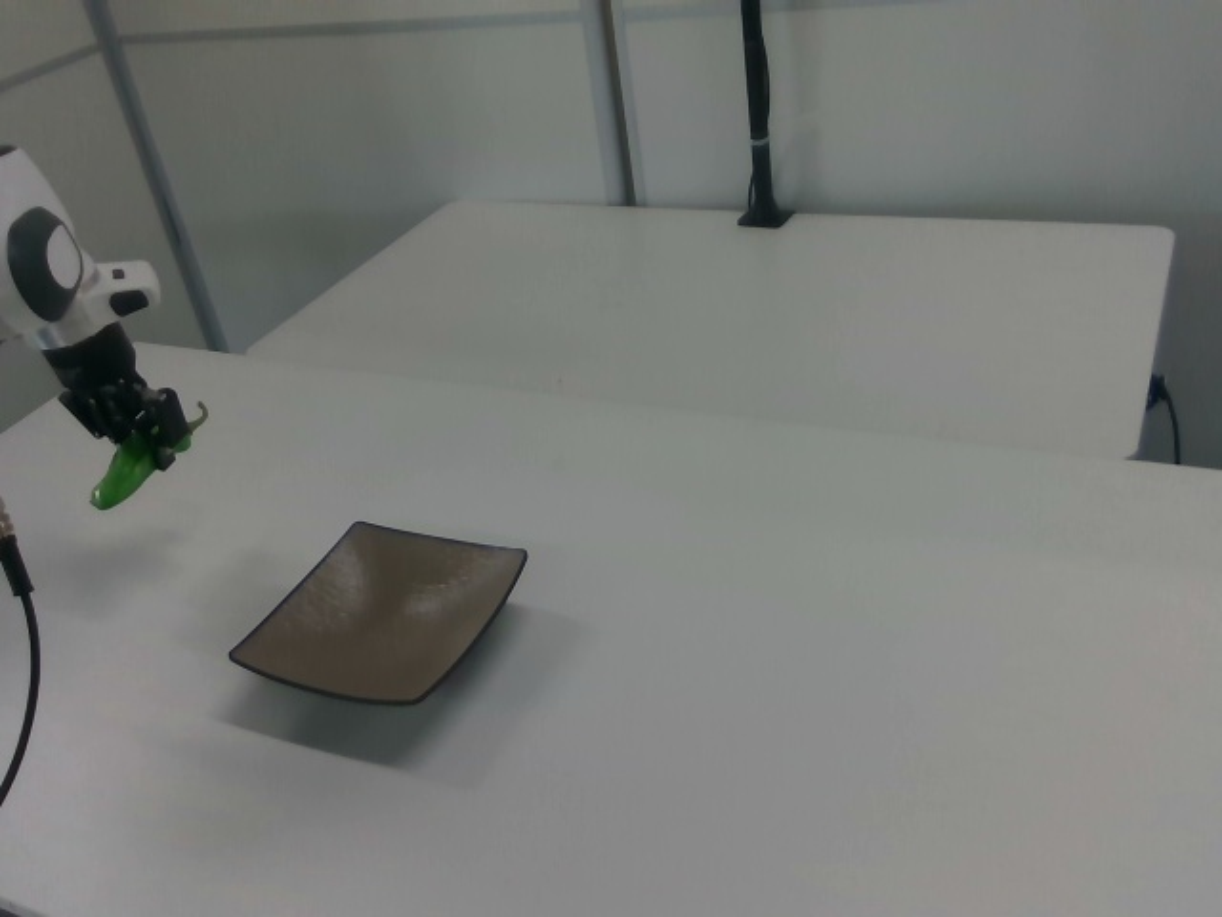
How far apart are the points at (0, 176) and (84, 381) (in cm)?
21.1
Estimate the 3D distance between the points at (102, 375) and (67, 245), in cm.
15.5
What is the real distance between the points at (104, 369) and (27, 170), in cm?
19.7
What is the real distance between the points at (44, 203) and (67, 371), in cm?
16.7
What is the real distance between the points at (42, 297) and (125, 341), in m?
0.172
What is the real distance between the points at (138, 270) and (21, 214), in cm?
14.7
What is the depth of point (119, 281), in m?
1.092
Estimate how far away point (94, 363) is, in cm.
110.8
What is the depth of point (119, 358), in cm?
112.4
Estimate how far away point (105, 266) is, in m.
1.116
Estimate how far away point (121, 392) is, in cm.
114.5
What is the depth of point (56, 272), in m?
0.973
